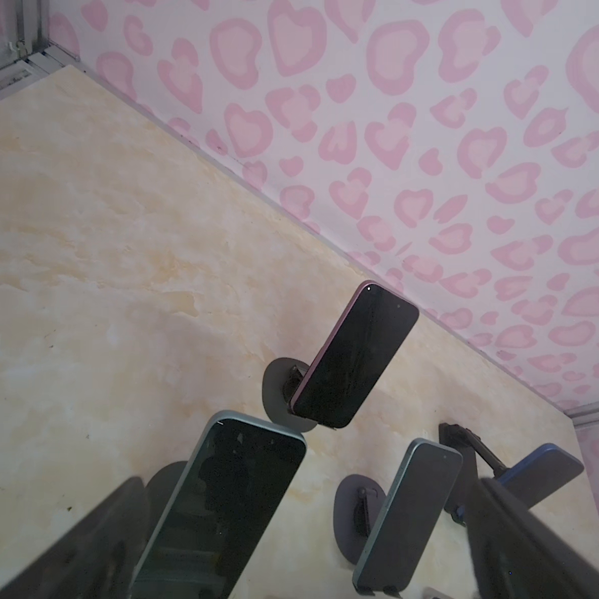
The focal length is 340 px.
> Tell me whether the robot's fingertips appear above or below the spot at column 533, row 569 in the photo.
Above
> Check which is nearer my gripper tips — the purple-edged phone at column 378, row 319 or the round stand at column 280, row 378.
The purple-edged phone
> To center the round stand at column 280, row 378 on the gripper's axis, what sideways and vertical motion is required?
Left by 0.027 m and down by 0.167 m
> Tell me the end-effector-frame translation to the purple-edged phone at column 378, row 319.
Right by 0.071 m, down by 0.067 m and forward by 0.215 m
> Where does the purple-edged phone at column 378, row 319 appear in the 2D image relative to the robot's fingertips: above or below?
Above
